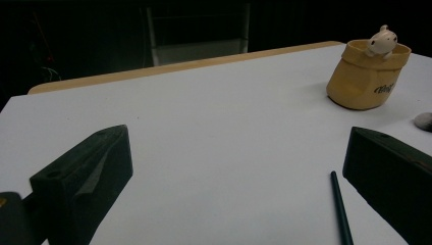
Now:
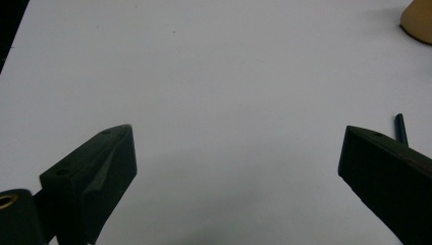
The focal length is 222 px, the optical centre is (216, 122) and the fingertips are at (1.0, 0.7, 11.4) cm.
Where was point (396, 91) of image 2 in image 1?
[330, 151]
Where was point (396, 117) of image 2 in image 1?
[331, 175]
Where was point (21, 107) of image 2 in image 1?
out of view
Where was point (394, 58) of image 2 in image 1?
[326, 123]
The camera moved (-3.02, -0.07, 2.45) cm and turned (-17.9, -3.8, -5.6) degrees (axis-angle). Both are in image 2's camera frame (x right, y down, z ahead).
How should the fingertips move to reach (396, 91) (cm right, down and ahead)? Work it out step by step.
In image 1: (330, 151)
Lens distortion: small
With the camera's turn undone = (330, 151) rotated by (17.9, 3.8, 5.6) degrees = (349, 93)
Disparity in x = 349 - 396 = -47 px
Pixels from centre = 349 - 216 = 133 px
Depth = (focal length * move right - pixels from centre * move ahead) / disparity = (222 * (-3.02) - 133 * 2.45) / (-47) = (-670.44 - 325.85) / (-47) = -996.29 / (-47) = 21.2 cm
Right of the camera ≈ 17.4 cm
Down from the camera ≈ -3.0 cm
From the fingertips = (right, down, depth) - fingertips = (17.4, -3.0, 21.2) - (1.0, 0.7, 11.4) = (16.4, -3.7, 9.8) cm
If I closed now, would that point be between the fingertips? no
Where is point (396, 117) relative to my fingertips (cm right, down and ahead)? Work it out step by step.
In image 1: (331, 175)
Lens distortion: small
With the camera's turn undone = (331, 175) rotated by (17.9, 3.8, 5.6) degrees = (344, 117)
Disparity in x = 344 - 396 = -52 px
Pixels from centre = 344 - 216 = 128 px
Depth = (focal length * move right - pixels from centre * move ahead) / disparity = (222 * (-3.02) - 128 * 2.45) / (-52) = (-670.44 - 313.6) / (-52) = -984.04 / (-52) = 18.9 cm
Right of the camera ≈ 15.5 cm
Down from the camera ≈ -0.4 cm
From the fingertips = (right, down, depth) - fingertips = (15.5, -0.4, 18.9) - (1.0, 0.7, 11.4) = (14.5, -1.1, 7.5) cm
If I closed now, would that point be between the fingertips? no
